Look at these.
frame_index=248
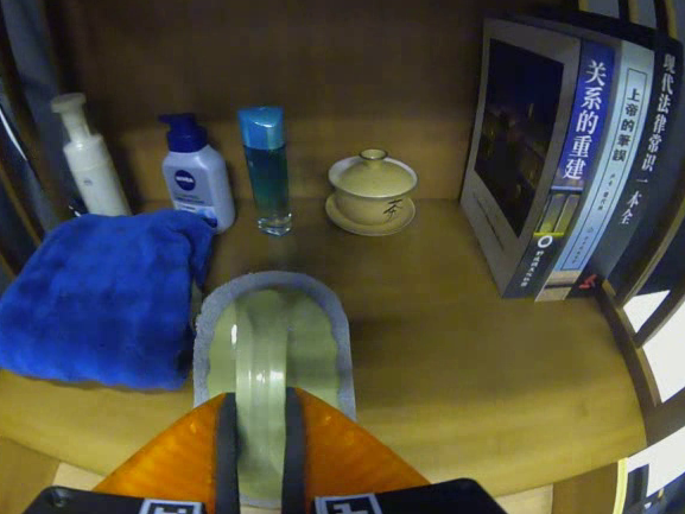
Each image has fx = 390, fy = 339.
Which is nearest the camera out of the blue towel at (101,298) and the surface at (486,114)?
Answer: blue towel at (101,298)
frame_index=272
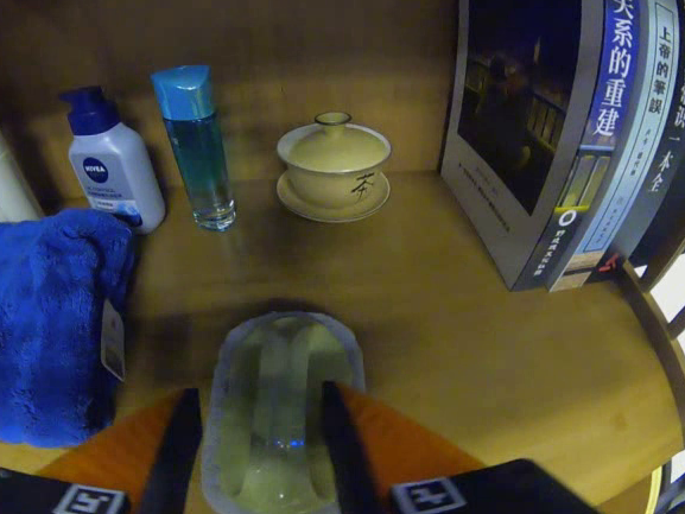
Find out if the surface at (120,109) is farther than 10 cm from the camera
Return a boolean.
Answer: True
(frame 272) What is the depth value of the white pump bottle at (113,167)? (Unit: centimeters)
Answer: 23.9
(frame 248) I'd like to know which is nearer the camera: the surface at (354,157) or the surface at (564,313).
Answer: surface at (564,313)
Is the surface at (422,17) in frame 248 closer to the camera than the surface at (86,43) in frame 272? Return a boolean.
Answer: False
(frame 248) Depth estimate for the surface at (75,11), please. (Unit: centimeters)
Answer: 25.5
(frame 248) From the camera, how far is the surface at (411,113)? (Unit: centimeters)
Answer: 38.1
